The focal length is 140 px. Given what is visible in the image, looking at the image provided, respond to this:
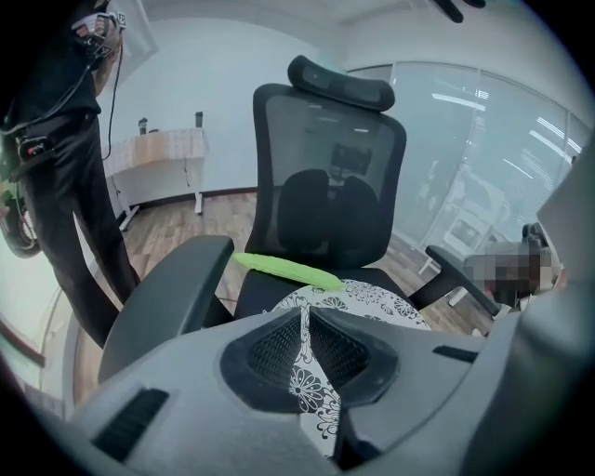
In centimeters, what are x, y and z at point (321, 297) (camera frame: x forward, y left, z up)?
(34.8, -5.0, -15.1)

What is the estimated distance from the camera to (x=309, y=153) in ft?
1.146

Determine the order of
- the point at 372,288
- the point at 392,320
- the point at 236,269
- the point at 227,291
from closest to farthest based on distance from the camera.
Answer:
the point at 392,320, the point at 372,288, the point at 227,291, the point at 236,269

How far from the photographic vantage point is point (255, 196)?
1955mm

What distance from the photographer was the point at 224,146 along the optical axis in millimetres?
1460

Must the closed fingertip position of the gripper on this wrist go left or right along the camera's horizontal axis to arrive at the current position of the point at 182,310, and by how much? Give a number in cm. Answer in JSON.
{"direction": "left", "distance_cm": 11.6}

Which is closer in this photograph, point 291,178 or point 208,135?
point 291,178

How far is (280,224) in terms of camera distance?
375 mm

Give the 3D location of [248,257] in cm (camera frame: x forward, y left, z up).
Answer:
(39.0, 15.3, -5.3)

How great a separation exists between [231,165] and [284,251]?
185.2 cm

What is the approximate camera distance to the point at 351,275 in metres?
0.449

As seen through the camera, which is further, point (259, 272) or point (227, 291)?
point (227, 291)

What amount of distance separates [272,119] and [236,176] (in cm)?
179.3

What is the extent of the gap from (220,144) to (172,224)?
1115mm

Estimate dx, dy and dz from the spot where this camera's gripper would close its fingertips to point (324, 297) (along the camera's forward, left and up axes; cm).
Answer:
(23.9, -5.2, -9.9)

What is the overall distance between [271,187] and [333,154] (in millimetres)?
198

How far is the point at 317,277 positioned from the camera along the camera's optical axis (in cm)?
36.8

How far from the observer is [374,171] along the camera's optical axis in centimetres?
39.1

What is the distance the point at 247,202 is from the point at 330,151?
163.4cm

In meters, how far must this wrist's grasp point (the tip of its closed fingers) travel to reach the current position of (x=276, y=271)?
0.285

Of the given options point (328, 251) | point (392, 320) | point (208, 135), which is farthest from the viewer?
point (208, 135)

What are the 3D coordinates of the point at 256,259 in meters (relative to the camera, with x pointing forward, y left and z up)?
(0.388, 0.130, -0.060)

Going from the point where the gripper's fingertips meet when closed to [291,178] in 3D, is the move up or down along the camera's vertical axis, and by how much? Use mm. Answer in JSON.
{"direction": "up", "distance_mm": 214}

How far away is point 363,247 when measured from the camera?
1.492 feet

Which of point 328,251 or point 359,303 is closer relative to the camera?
point 359,303

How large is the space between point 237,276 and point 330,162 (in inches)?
32.18

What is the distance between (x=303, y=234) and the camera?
402 millimetres
